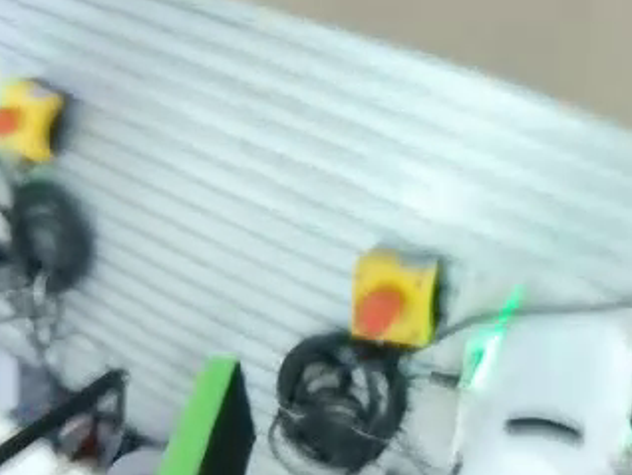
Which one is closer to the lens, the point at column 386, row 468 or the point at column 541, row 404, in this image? That would be the point at column 541, row 404.
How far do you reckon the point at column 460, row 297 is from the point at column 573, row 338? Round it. The distance is about 0.12 metres.
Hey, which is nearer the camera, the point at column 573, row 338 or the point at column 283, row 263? That would be the point at column 573, row 338.
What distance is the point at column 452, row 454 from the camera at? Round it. Somewhere near 0.74 metres.
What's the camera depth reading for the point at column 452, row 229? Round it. About 0.68 metres.
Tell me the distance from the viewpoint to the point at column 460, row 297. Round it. 0.69 metres.
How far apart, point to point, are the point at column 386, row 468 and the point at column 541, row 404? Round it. About 0.30 metres.
